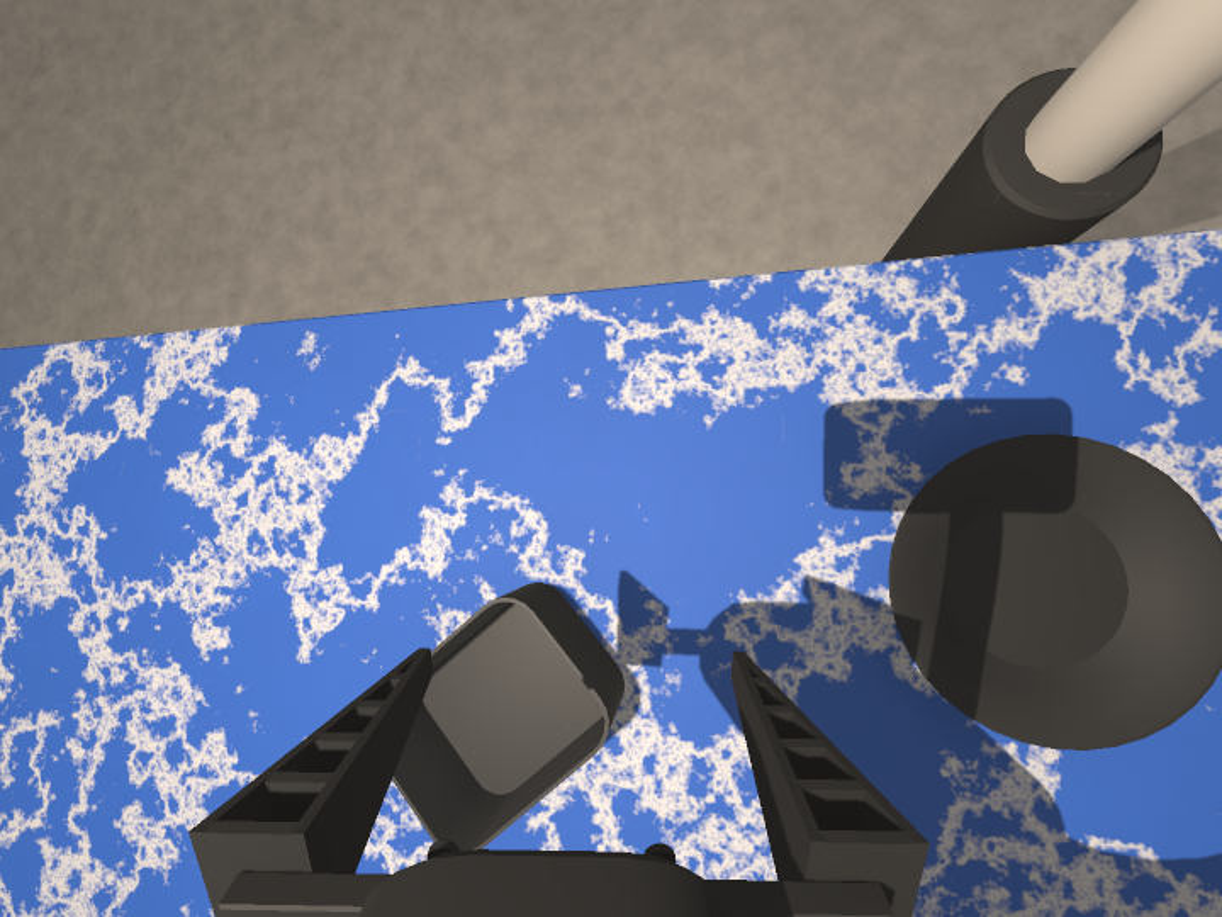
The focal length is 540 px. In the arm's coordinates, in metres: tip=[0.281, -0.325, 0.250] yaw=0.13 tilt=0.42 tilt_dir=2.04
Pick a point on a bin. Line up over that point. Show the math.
Bin: at (506, 715)
Where the gripper would land: (644, 577)
Error right in the picture ≈ -0.087 m
Error up in the picture ≈ -0.087 m
Picture right, in the arm's axes = (cos(yaw), sin(yaw)) = (cos(0.13), sin(0.13)) = (0.992, 0.130)
Picture up, in the arm's axes = (-sin(yaw), cos(yaw)) = (-0.130, 0.992)
Move = error right × picture right + error up × picture up = -0.087 × (0.992, 0.130) + (-0.087) × (-0.130, 0.992) = (-0.075, -0.098) m
New position = tip + move = (0.281, -0.325) + (-0.075, -0.098) = (0.206, -0.423) m
Distance to move = √((-0.075)² + (-0.098)²) = 0.123 m
Lined up already (within 0.02 m)? 0.123 ≥ 0.02, so no
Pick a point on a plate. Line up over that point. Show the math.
Plate: at (1059, 591)
Where the gripper would land: (644, 577)
Error right in the picture ≈ 0.228 m
Error up in the picture ≈ 0.000 m
Picture right, in the arm's axes = (cos(yaw), sin(yaw)) = (cos(0.13), sin(0.13)) = (0.992, 0.130)
Picture up, in the arm's axes = (-sin(yaw), cos(yaw)) = (-0.130, 0.992)
Move = error right × picture right + error up × picture up = 0.228 × (0.992, 0.130) + 0.000 × (-0.130, 0.992) = (0.226, 0.030) m
New position = tip + move = (0.281, -0.325) + (0.226, 0.030) = (0.507, -0.295) m
Distance to move = √(0.226² + 0.030²) = 0.228 m
Lined up already (within 0.02 m)? 0.228 ≥ 0.02, so no
